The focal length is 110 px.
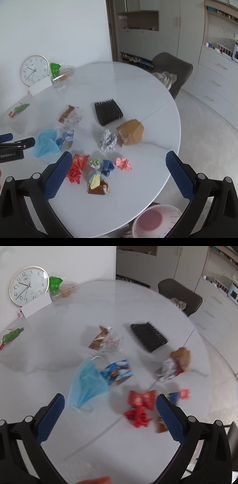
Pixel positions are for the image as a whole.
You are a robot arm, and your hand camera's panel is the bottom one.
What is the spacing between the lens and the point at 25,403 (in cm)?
25.1

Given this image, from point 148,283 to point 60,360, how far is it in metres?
2.23

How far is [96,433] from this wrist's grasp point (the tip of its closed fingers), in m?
0.18

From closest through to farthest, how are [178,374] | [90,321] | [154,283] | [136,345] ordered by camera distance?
1. [178,374]
2. [136,345]
3. [90,321]
4. [154,283]

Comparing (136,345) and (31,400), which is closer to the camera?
(31,400)

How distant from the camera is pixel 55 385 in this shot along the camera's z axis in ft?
0.97

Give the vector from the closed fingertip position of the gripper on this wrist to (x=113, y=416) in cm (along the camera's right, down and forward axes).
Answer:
(-0.3, 9.7, 14.0)

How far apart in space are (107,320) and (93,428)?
395mm

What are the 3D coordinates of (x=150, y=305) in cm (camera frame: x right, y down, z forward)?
(18.0, -32.5, 53.8)

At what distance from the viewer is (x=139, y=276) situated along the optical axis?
170.2cm

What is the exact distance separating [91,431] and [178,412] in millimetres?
241

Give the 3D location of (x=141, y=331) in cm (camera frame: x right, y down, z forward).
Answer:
(8.6, -12.3, 39.9)

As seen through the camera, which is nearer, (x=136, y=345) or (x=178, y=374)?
(x=178, y=374)

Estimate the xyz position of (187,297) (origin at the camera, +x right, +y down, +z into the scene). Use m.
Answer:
(0.580, -0.550, 0.674)

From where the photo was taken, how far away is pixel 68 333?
39.7cm

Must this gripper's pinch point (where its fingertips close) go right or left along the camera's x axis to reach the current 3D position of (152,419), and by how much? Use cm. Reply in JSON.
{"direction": "right", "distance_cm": 10.2}

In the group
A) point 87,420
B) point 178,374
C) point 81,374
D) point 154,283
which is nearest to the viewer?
point 81,374

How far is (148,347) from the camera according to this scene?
36.3cm

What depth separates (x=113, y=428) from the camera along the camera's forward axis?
25.4cm

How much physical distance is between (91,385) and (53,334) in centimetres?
31.0

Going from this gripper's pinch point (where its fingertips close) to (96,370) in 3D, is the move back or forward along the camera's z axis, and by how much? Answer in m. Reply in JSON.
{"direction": "forward", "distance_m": 0.133}

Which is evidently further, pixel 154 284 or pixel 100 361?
pixel 154 284

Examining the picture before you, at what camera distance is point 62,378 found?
30.7 centimetres

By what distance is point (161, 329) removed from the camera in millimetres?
443

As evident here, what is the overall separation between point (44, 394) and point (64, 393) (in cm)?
6.9

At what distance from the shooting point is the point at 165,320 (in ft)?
1.57

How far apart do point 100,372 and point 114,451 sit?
22.4 cm
